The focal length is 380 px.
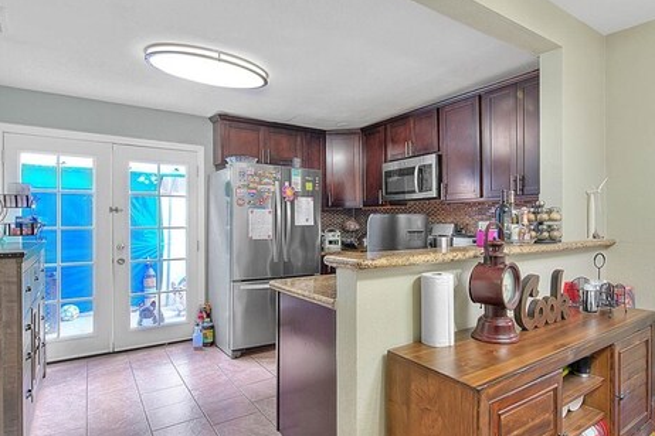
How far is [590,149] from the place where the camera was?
7.57 feet

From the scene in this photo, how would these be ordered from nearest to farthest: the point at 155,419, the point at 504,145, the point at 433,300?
the point at 433,300 < the point at 155,419 < the point at 504,145

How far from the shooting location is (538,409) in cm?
124

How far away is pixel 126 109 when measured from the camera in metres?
3.95

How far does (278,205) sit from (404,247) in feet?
4.47

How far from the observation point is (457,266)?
1659 mm

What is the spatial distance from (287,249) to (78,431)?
213 cm

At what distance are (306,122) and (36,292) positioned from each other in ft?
9.57

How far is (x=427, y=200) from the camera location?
373 cm

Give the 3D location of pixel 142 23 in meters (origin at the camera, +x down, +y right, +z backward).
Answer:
(-1.11, -1.04, -2.31)

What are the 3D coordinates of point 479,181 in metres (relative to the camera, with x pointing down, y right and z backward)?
(-0.31, 1.33, -3.18)

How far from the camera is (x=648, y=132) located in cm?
218

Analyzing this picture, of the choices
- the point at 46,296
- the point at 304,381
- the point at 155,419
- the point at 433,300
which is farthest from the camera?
the point at 46,296

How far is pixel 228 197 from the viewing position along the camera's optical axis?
373 cm

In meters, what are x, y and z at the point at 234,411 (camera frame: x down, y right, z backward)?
(1.30, -0.61, -2.59)

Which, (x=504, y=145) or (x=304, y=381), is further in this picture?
(x=504, y=145)

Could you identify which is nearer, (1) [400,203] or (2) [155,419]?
(2) [155,419]

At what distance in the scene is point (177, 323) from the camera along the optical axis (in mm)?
4150

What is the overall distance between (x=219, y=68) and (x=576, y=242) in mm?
2562

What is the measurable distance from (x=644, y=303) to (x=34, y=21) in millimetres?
3998

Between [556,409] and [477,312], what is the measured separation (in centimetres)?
51

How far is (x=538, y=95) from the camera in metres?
2.71

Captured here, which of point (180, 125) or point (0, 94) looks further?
point (180, 125)
